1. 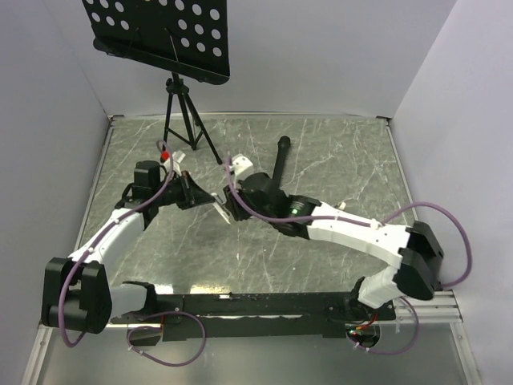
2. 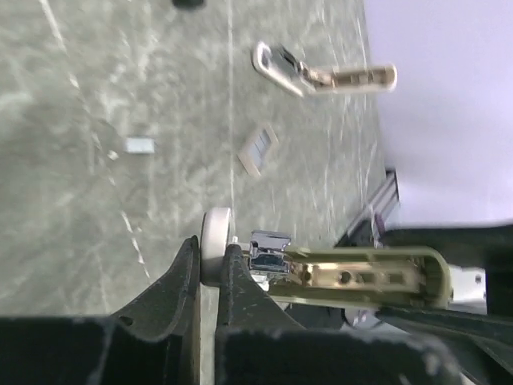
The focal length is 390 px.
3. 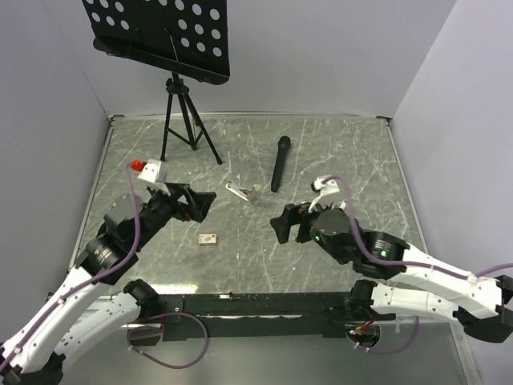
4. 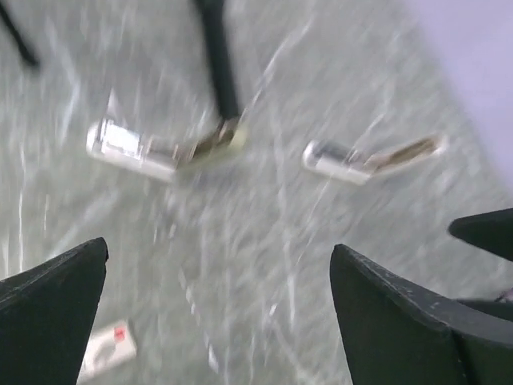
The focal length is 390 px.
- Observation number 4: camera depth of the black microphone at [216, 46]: 50 centimeters
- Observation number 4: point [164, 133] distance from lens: 46 centimeters
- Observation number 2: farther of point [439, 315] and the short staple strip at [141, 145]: the short staple strip at [141, 145]
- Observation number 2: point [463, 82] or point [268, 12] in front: point [268, 12]
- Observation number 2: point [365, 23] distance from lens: 71 centimeters
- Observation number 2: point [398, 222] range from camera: 88 centimeters
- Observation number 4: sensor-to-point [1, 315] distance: 8 centimeters
